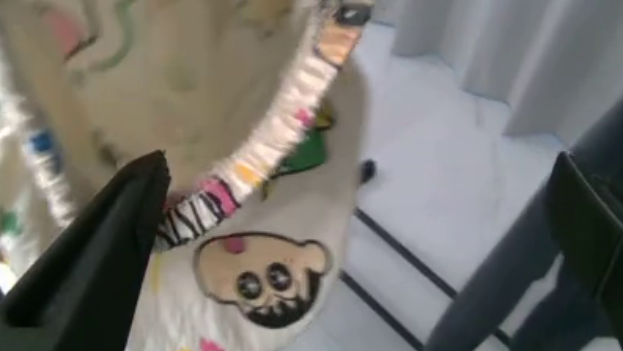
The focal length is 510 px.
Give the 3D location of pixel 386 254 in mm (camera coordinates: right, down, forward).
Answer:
(173, 182, 1164)

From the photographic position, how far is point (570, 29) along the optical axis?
1.121 metres

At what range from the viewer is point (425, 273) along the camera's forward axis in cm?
113.3

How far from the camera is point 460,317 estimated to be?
2.036ft

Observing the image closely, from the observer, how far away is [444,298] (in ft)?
3.617

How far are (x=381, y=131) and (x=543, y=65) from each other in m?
0.434

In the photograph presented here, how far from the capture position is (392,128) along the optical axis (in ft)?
4.575

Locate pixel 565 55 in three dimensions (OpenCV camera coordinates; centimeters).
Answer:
(59.7, -28.0, 117.3)

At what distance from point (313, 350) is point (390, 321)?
0.174 metres

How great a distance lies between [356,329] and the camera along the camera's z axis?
1.057 metres

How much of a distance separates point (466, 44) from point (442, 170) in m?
0.392

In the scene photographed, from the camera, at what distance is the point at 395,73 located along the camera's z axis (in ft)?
4.973

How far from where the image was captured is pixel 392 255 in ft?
3.810

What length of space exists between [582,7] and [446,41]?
465 mm

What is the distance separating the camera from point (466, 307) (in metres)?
0.604

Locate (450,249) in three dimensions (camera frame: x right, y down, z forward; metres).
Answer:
(0.328, 0.174, 1.182)
